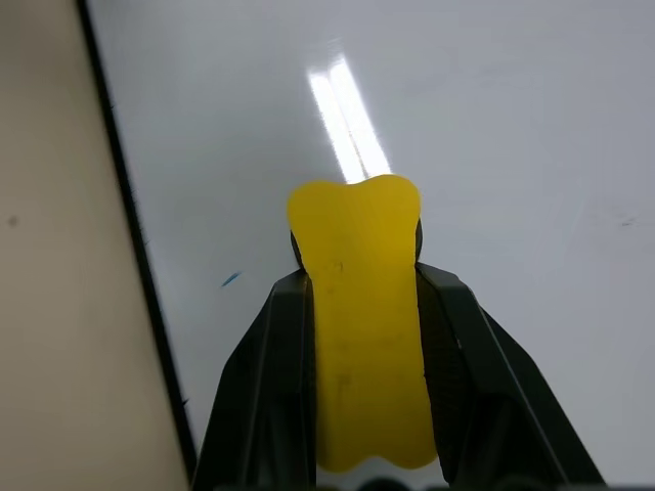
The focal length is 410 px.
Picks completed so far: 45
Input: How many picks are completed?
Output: 45 picks have been completed so far.
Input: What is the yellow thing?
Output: A flat, bone-shaped piece
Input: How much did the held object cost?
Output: Can't tell from the photo
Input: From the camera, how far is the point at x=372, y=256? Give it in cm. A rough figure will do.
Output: 9 cm
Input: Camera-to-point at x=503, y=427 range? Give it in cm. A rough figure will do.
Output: 6 cm
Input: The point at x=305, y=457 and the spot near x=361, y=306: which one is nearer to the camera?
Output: the point at x=305, y=457
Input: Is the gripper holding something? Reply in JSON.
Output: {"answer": "yes"}
